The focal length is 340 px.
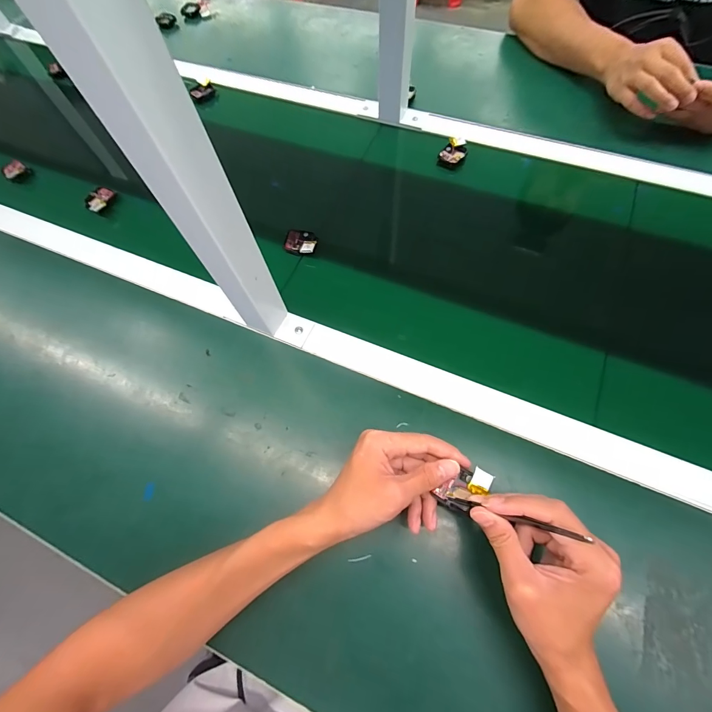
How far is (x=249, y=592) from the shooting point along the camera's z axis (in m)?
0.295

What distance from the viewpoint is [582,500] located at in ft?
1.112

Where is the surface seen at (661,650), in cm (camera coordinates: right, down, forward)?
(26.3, 25.3, 29.3)

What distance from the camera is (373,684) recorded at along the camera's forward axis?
0.954 ft

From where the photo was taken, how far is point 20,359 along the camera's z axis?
1.445 ft

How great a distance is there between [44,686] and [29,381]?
33.5 centimetres

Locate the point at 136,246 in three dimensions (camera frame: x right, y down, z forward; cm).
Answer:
(-36.3, -18.2, 56.6)

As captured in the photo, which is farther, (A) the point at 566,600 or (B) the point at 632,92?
(B) the point at 632,92

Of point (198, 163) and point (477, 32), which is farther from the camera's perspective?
point (477, 32)

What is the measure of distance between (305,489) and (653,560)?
336 mm

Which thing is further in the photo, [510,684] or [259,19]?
[259,19]

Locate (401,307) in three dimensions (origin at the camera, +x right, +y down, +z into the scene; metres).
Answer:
(0.069, -0.074, 0.519)

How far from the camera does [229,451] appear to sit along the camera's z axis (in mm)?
377

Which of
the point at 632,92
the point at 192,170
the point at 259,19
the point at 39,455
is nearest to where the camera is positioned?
the point at 192,170

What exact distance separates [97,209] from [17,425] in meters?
0.332

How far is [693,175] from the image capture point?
490 mm

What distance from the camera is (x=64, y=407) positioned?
405mm

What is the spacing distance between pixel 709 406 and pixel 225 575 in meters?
0.514

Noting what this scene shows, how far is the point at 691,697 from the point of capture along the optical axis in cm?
28.2

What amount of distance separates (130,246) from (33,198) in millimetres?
180

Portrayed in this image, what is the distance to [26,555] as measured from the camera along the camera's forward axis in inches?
40.74

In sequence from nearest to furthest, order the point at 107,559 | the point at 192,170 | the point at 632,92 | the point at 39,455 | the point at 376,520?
1. the point at 192,170
2. the point at 376,520
3. the point at 107,559
4. the point at 39,455
5. the point at 632,92

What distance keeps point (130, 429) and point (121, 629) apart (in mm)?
197
